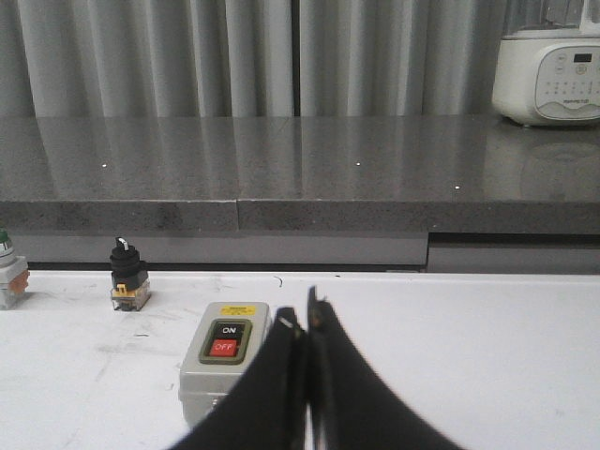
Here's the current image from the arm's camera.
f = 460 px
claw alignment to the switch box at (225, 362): 5.6 cm left and 14.4 cm down
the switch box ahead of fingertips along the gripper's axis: 17.5 cm
